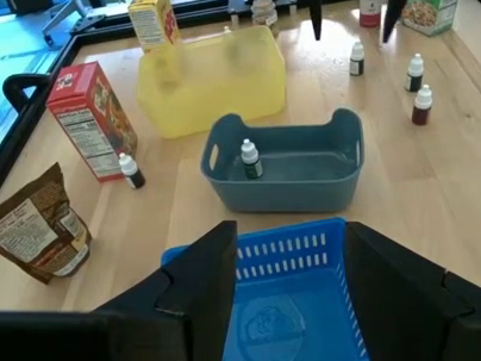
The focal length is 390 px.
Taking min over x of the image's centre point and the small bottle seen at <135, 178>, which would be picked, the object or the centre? the object
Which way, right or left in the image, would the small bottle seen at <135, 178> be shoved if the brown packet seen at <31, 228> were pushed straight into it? right
